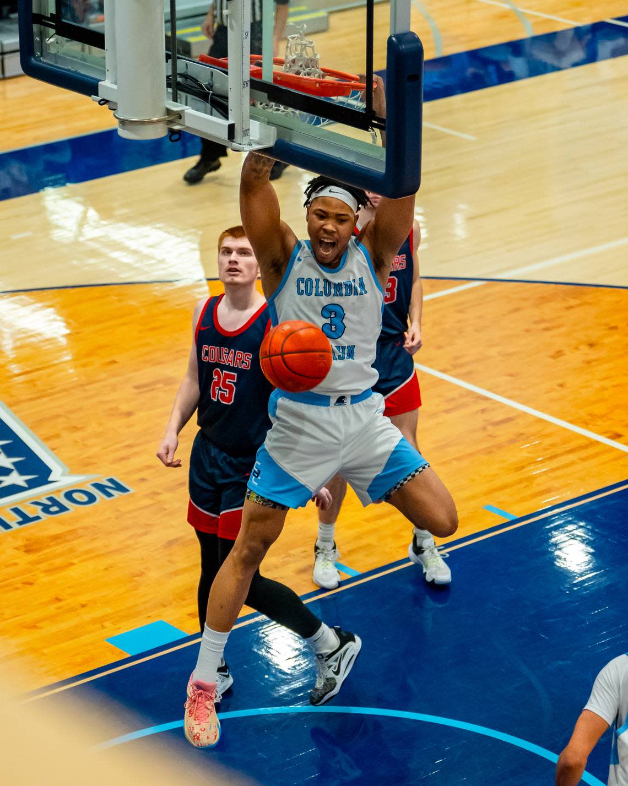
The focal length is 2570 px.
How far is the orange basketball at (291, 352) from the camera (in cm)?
993.3
